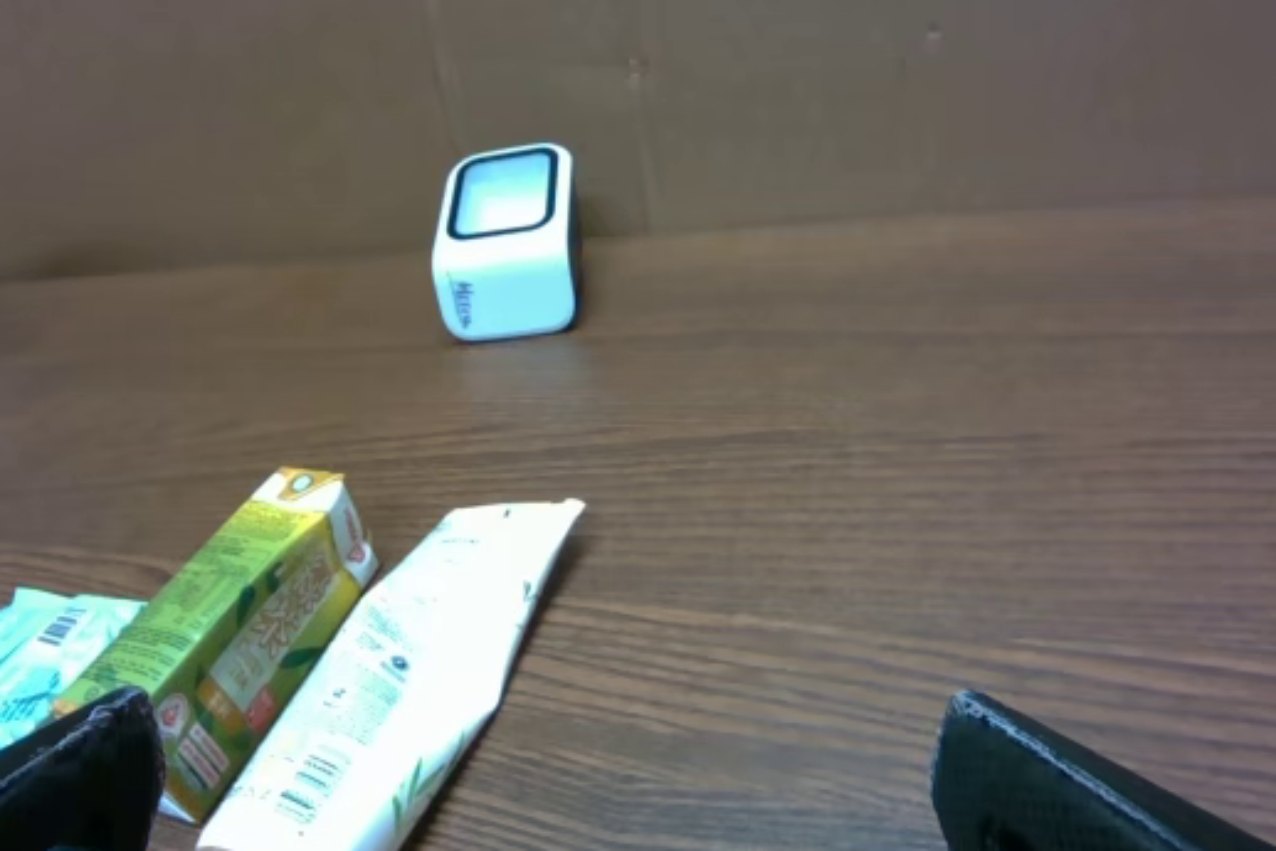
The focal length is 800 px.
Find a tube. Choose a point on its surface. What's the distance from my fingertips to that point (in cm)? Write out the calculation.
Where the fingertips would meet: pixel (541, 734), depth ≈ 9.5 cm
Tube: pixel (393, 704), depth ≈ 27.2 cm
Ahead = object depth - fingertip depth = 27.2 - 9.5 = 17.7 cm
Right of the fingertips ≈ -5.1 cm
Down from the fingertips ≈ 5.5 cm
Total distance = √(ahead² + right² + down²) = √(17.7² + (-5.1)² + 5.5²) = 19.2 cm
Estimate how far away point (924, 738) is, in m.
0.257
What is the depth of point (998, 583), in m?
0.299
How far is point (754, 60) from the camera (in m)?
0.541
